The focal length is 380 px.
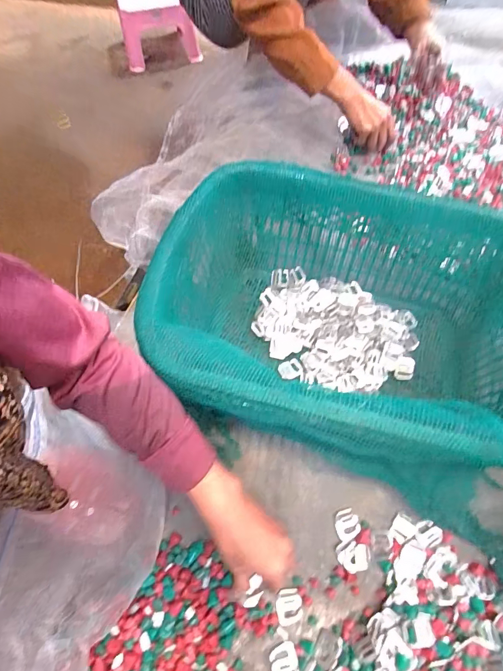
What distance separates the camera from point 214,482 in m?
0.35

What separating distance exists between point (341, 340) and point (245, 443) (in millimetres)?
214

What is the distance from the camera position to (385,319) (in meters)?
0.60

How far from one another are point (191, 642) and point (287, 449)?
0.790 ft

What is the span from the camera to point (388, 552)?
16.99 inches

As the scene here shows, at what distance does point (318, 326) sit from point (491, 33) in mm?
1169

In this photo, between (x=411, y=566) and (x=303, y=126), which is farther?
(x=303, y=126)

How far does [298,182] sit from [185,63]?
1.18m

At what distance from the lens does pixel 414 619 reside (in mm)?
384

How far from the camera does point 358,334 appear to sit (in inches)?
23.09

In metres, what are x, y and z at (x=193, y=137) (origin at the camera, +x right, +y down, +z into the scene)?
(-0.127, -0.427, 0.896)

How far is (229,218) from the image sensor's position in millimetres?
582

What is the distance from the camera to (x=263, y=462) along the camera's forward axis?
19.53 inches

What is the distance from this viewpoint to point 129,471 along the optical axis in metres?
0.45

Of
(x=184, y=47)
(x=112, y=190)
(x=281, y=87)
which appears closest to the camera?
(x=112, y=190)

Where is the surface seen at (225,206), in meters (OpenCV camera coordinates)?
(-0.037, -0.178, 0.565)

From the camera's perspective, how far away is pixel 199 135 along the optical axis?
2.944ft

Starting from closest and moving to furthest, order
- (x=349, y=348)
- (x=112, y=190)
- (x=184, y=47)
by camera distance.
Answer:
(x=349, y=348) < (x=112, y=190) < (x=184, y=47)

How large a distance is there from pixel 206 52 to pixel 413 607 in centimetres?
167.7

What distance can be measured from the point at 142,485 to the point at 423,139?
2.986ft

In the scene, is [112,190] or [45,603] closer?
[45,603]

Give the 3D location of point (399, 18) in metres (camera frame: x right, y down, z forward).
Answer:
(0.345, -0.724, 0.961)

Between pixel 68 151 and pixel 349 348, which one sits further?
pixel 68 151
